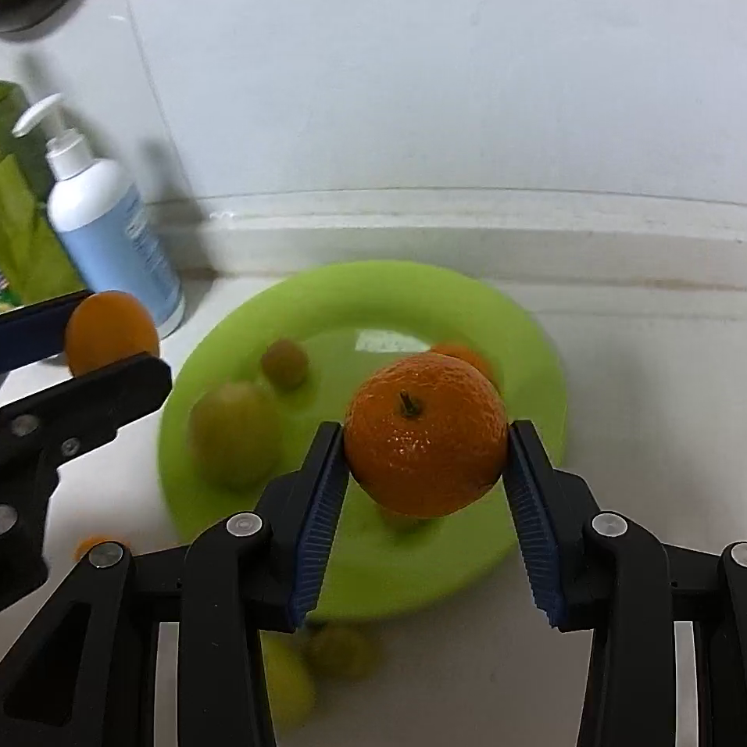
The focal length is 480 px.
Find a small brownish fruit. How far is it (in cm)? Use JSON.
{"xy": [284, 362], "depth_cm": 25.9}
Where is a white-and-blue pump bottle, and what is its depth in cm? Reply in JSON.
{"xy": [114, 228], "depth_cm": 24.7}
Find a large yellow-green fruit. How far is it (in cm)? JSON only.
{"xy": [233, 443], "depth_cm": 20.2}
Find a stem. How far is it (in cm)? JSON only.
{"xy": [412, 407], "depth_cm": 10.0}
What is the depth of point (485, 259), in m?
0.316
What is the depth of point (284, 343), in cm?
26.3
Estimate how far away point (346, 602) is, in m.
0.170
